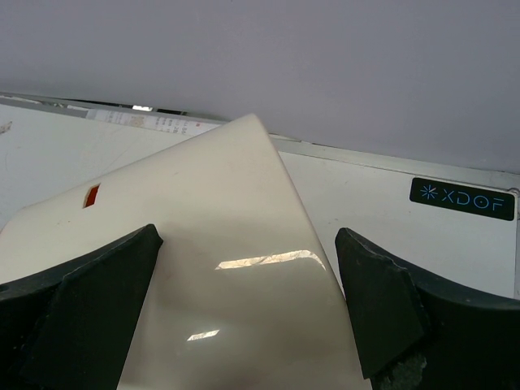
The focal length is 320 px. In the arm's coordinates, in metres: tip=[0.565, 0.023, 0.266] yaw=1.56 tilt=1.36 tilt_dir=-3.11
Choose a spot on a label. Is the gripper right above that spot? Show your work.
Label: at (463, 197)
Spot straight below the gripper: (246, 235)
Gap right in the image ≈ 0.206 m
Gap up in the image ≈ 0.123 m
Image right, in the arm's axes = (cos(yaw), sin(yaw)) = (cos(1.56), sin(1.56)) = (0.011, 1.000)
Image up, in the arm's axes = (-sin(yaw), cos(yaw)) = (-1.000, 0.011)
Move = gap right × image right + gap up × image up = 0.206 × (0.011, 1.000) + 0.123 × (-1.000, 0.011) = (-0.121, 0.207) m
Goal = tip + move = (0.565, 0.023) + (-0.121, 0.207) = (0.444, 0.230) m
Distance to move = √((-0.121)² + 0.207²) = 0.240 m
Lined up (within 0.02 m)? 0.240 ≥ 0.02, so no
